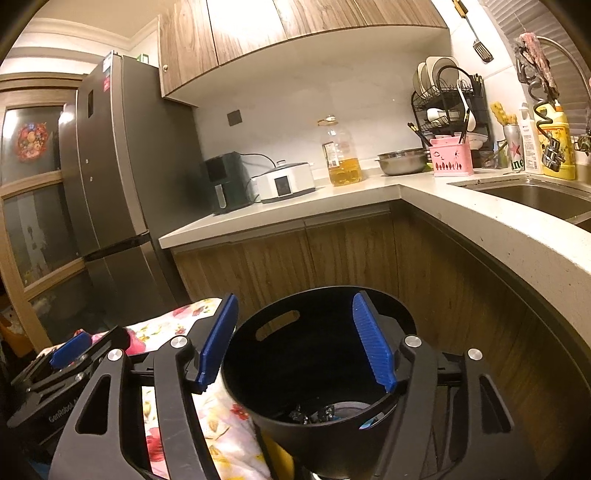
[request] How much is the distance from the oil bottle at (342, 153) to the dish rack at (447, 107)?
Options: 27.1 centimetres | 55.6 centimetres
[reply] 55.6 centimetres
[request] What distance is the steel bowl at (403, 161) from the camera at?
Options: 186.9 centimetres | 91.4 centimetres
[reply] 91.4 centimetres
[request] What's the as-the-crow-flies distance from the steel bowl at (403, 161) to the fridge at (111, 166)?
Options: 128.4 centimetres | 48.1 centimetres | 78.6 centimetres | 209.9 centimetres
[reply] 128.4 centimetres
[request] Compute the norm of the vector from the air fryer at (225, 181) to the black round trash bin at (314, 366).
Options: 98.7 centimetres | 156.4 centimetres | 247.9 centimetres
[reply] 98.7 centimetres
